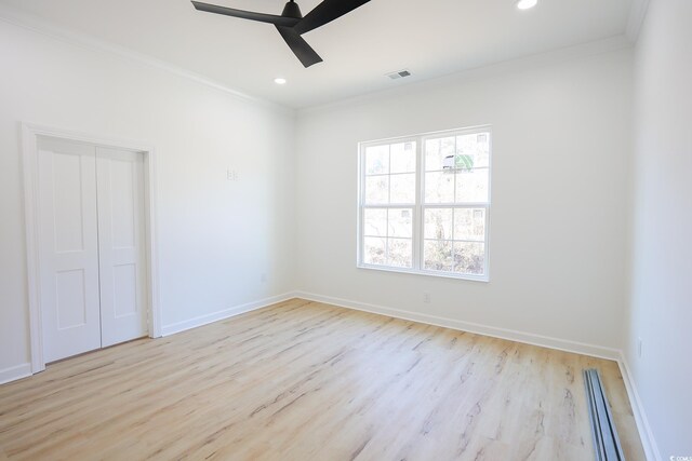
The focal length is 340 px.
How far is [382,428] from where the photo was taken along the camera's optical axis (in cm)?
213

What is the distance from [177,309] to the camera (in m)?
3.86

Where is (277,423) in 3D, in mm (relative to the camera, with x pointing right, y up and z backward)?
(-444, -1251, -2182)

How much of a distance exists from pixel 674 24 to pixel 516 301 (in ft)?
8.46

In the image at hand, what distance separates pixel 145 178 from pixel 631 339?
15.4 ft

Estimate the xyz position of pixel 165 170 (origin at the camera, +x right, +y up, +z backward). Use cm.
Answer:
(-199, 67, -372)

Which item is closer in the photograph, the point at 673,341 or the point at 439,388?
the point at 673,341

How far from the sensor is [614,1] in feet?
8.25

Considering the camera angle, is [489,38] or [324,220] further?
[324,220]

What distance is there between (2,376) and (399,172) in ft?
14.1

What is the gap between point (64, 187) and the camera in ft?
10.0

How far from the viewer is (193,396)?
251cm

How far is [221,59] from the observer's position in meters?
3.51

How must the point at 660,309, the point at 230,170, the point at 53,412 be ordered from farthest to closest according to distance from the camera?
the point at 230,170 > the point at 53,412 > the point at 660,309

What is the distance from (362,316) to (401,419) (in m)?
2.21

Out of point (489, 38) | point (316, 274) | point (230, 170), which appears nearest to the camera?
point (489, 38)

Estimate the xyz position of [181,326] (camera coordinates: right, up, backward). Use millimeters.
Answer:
(-1898, -1108, -3885)

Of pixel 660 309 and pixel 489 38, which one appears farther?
pixel 489 38

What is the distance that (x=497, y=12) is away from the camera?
8.73 feet

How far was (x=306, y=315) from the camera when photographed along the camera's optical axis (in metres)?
4.46

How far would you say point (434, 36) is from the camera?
9.93 ft

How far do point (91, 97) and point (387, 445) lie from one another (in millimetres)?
3785

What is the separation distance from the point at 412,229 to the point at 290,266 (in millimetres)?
2084
